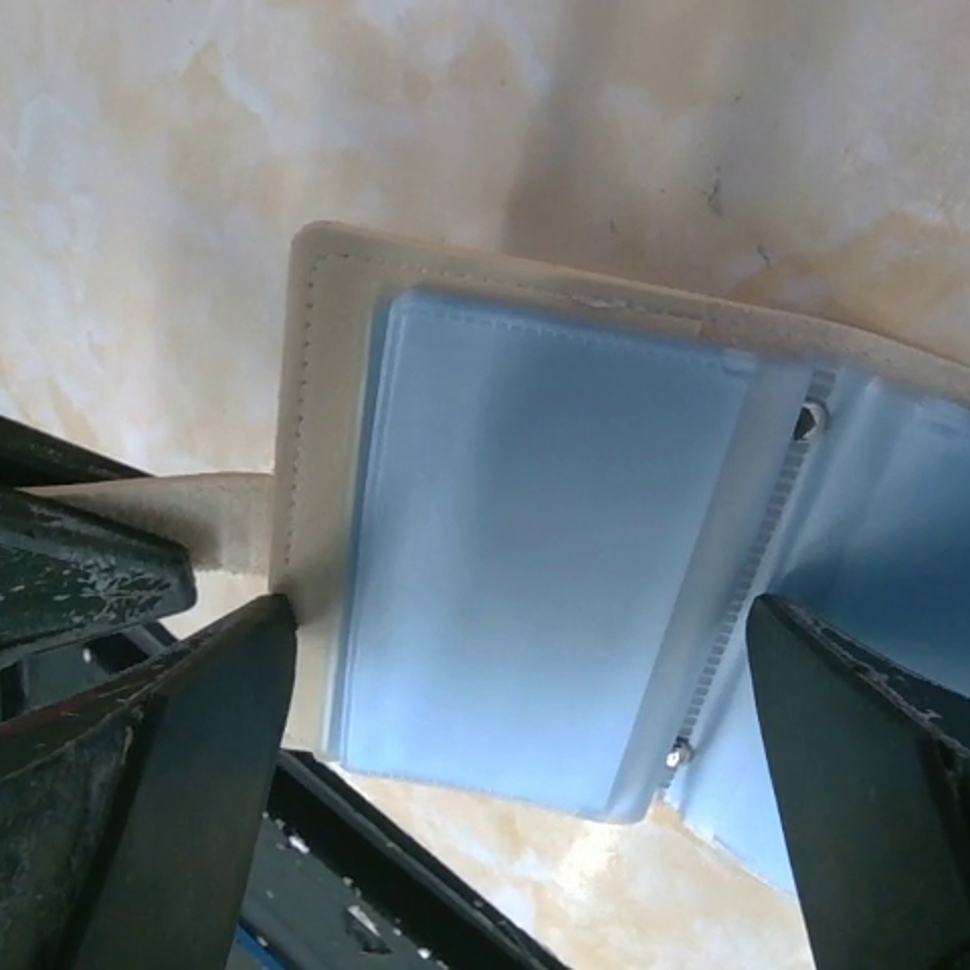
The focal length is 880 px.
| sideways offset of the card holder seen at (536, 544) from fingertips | 0.3 centimetres right |
